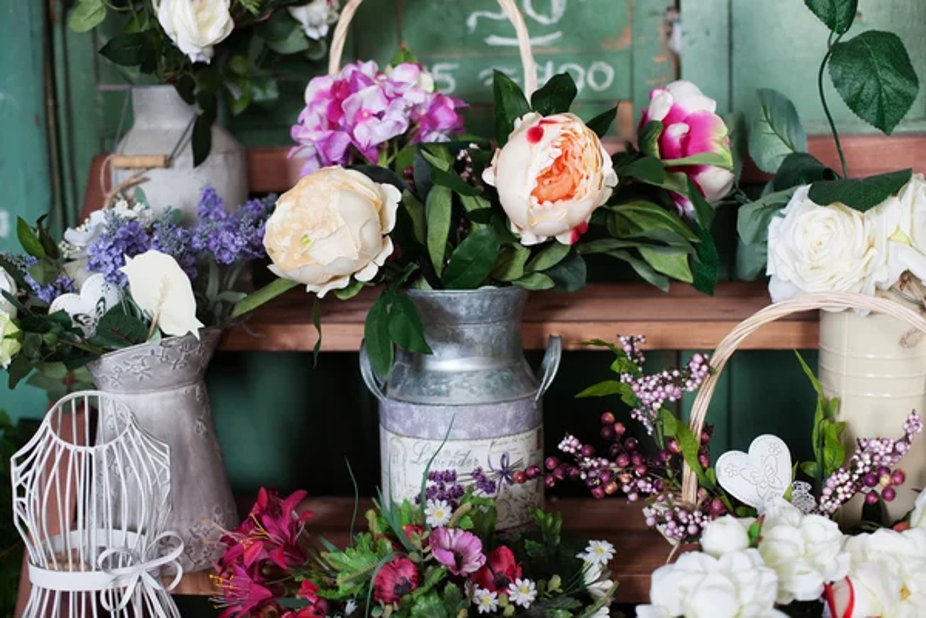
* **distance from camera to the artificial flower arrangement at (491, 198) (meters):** 1.48
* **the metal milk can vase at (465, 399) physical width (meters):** 0.15
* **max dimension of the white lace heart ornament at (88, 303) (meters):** 0.06
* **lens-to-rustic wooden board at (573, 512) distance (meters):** 1.71
